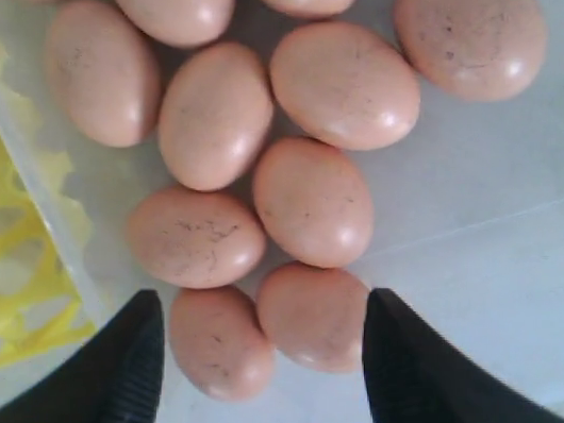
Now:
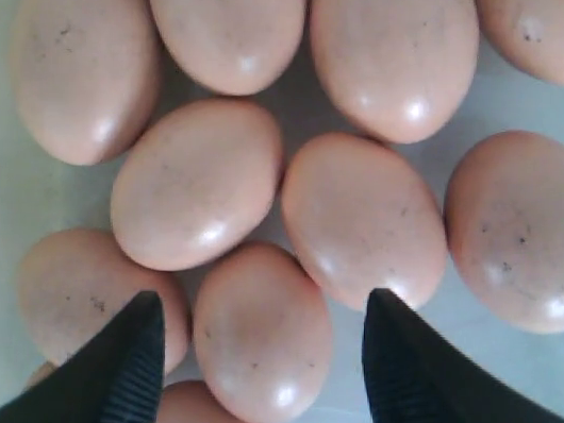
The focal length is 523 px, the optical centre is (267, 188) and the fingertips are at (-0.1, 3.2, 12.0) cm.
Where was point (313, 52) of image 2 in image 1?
out of view
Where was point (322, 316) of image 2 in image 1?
[344, 163]
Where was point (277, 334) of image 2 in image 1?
[313, 187]
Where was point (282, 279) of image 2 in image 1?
[303, 152]
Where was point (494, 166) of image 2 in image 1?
out of view
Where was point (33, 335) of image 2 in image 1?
[153, 269]
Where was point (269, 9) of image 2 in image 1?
out of view
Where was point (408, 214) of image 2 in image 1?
[362, 55]
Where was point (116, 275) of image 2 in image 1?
[190, 205]
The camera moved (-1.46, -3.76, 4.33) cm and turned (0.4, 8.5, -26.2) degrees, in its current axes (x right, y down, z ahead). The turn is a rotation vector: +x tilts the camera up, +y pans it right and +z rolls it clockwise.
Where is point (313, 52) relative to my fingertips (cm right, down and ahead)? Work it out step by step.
Same point in image 1: out of view, so can't triangulate
Estimated depth ≈ 14.4 cm
Right of the camera = (x - centre x) · depth / focal length = (313 - 267) · 14.4 / 523 = 1.3 cm
Down from the camera = (y - centre y) · depth / focal length = (52 - 188) · 14.4 / 523 = -3.7 cm
Offset = (right, down, depth) - fingertips = (1.3, -3.7, 14.4) - (-0.1, 3.2, 12.0) = (1.4, -6.9, 2.4) cm
Between the fingers? no
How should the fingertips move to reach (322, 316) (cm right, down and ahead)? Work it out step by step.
Same point in image 1: (344, 163)
Lens distortion: small
Corrected for the turn = (344, 163) rotated by (-0.4, -8.5, 26.2) degrees = (271, 186)
Parallax in y = 186 - 316 = -130 px
Pixels from centre = 186 - 188 = -2 px
Depth = (focal length · move down - pixels from centre · move ahead) / parallax = (523 · (-3.76) - (-2) · 4.33) / (-130) = (-1966.48 - (-8.66)) / (-130) = -1957.82 / (-130) = 15.1 cm
Right of the camera = (x - centre x) · depth / focal length = (322 - 267) · 15.1 / 523 = 1.6 cm
Down from the camera = (y - centre y) · depth / focal length = (316 - 188) · 15.1 / 523 = 3.7 cm
Offset = (right, down, depth) - fingertips = (1.6, 3.7, 15.1) - (-0.1, 3.2, 12.0) = (1.7, 0.5, 3.1) cm
Between the fingers? no
